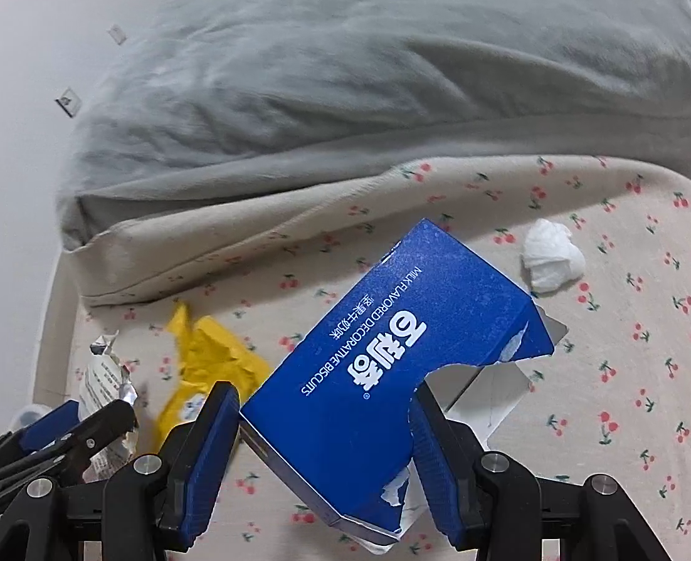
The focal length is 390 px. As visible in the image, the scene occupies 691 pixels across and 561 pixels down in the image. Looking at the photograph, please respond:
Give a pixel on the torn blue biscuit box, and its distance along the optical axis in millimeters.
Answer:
(383, 370), 113 millimeters

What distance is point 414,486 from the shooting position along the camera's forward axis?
11.4 cm

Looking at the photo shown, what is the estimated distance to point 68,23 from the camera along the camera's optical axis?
33.88 inches

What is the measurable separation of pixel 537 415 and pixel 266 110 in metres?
0.236

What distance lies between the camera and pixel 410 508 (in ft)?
0.369

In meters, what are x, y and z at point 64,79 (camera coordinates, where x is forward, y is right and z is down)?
(0.860, -0.875, -0.653)

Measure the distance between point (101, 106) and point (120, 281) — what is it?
0.464 feet

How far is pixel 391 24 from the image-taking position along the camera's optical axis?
20.8 cm

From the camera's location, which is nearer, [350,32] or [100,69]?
[350,32]

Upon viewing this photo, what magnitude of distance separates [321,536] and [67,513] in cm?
17.7

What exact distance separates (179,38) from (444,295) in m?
0.318

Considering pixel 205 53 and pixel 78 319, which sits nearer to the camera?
pixel 205 53

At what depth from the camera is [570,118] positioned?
209 millimetres

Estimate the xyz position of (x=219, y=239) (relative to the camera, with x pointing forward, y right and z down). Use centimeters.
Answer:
(24.1, -8.1, -2.7)

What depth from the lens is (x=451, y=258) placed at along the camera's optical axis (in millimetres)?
126

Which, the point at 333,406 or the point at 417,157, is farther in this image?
the point at 417,157

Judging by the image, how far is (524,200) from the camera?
238mm

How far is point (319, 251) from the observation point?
10.84 inches
